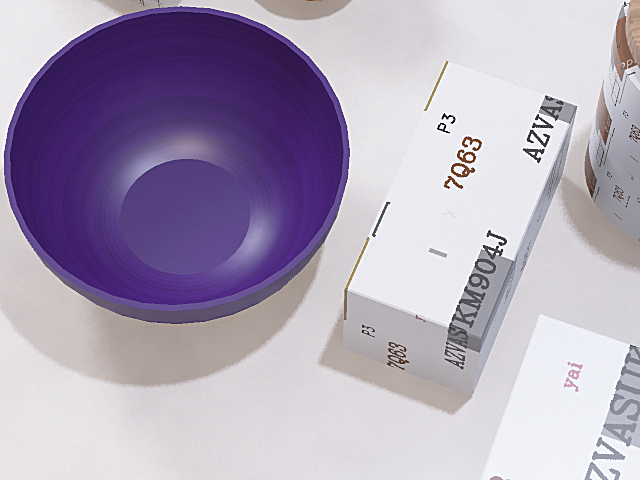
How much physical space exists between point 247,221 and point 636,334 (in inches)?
7.82

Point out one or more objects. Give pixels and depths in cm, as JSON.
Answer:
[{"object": "bowl", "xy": [177, 163], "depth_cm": 104.5}]

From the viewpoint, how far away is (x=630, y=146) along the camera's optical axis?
3.146 feet

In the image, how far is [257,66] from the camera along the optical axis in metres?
1.025

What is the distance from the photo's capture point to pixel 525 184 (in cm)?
96.6

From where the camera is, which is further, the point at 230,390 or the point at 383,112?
the point at 383,112

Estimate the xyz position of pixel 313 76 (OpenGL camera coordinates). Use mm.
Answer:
(-3, 78, -996)

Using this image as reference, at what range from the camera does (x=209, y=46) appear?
1.026 meters

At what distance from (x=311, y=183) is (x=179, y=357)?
10.6 centimetres

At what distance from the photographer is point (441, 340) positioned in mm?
950

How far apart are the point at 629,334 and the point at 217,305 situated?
0.209 meters

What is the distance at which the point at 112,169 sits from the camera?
104.0 cm

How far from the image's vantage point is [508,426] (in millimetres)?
818

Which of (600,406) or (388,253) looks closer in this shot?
(600,406)

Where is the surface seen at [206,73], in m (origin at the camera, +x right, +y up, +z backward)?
(-0.057, 0.083, -1.037)

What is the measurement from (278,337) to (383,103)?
0.141 meters

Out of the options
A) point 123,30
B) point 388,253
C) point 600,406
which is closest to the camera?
point 600,406

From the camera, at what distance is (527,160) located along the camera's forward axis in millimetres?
971
